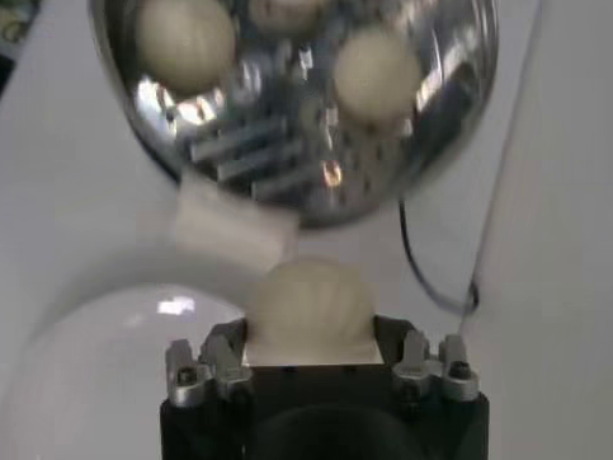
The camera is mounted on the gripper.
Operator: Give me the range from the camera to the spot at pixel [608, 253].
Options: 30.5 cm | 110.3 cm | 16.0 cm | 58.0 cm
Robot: 58.0 cm
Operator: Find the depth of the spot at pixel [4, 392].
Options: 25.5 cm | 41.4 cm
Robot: 41.4 cm
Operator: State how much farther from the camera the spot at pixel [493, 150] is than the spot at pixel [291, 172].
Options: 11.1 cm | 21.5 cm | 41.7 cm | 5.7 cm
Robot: 21.5 cm
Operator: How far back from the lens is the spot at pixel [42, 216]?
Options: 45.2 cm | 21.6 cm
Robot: 45.2 cm
